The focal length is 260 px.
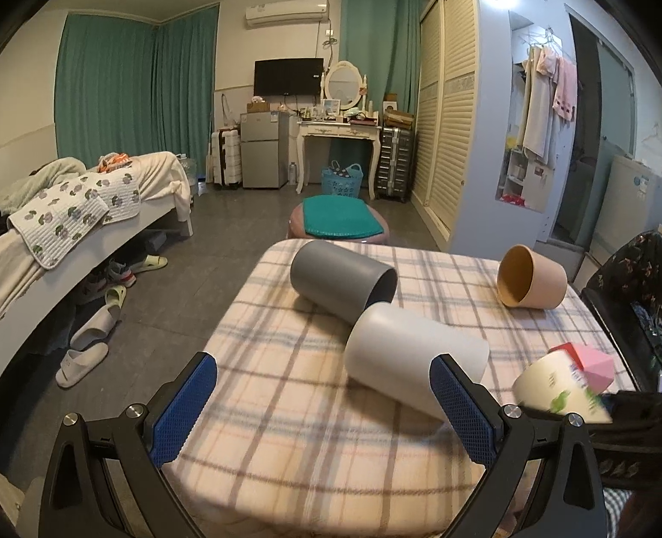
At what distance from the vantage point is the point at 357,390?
0.685 feet

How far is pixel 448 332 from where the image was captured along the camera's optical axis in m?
0.179

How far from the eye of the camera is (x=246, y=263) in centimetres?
135.4

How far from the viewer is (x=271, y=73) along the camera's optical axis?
2.186 metres

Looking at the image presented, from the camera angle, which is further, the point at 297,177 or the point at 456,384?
the point at 297,177

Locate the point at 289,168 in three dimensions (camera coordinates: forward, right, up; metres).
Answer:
(2.676, -0.437, 1.079)

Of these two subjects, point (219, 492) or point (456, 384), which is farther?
point (219, 492)

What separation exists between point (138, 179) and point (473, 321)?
1440mm

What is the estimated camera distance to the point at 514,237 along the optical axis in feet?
4.290

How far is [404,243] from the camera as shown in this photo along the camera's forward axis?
1.686 metres

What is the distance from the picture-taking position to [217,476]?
0.130 m

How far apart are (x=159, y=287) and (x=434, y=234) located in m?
1.721

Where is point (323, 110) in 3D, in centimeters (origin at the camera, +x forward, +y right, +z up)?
(230.1, -6.7, 158.5)

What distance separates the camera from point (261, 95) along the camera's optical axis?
232.6 centimetres

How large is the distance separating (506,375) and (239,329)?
29.0 centimetres

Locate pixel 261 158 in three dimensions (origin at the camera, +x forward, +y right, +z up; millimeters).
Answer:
(2414, -685, 1113)

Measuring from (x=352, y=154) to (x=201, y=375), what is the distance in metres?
2.674

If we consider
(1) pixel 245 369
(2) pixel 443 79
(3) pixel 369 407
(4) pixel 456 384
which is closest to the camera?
(4) pixel 456 384

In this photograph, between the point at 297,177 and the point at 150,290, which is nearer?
the point at 150,290

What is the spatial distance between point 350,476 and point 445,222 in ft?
5.487

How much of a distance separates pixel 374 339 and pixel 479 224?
1.412m

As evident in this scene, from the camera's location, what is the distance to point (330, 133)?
7.101 ft

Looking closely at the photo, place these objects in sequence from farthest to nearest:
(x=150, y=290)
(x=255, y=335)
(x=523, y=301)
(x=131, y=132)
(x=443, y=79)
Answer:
1. (x=131, y=132)
2. (x=443, y=79)
3. (x=150, y=290)
4. (x=523, y=301)
5. (x=255, y=335)
